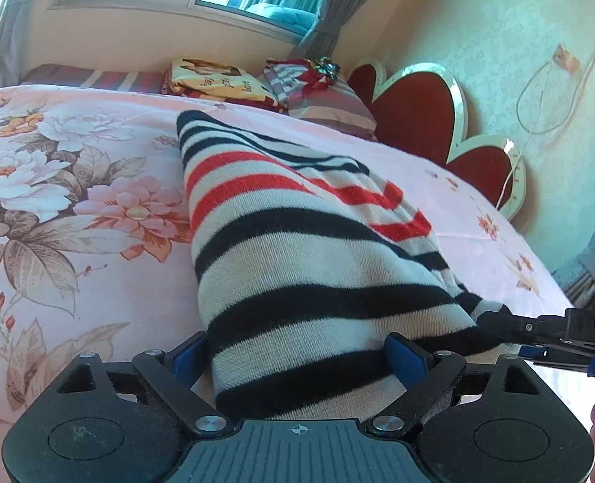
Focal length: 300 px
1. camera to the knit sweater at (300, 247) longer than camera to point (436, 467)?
Yes
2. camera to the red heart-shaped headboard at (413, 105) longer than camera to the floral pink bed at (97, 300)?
Yes
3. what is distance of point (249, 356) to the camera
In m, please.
0.109 meters
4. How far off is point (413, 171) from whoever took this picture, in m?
0.531 meters
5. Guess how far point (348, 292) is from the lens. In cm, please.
13.5 centimeters
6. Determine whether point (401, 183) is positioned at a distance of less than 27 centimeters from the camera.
No
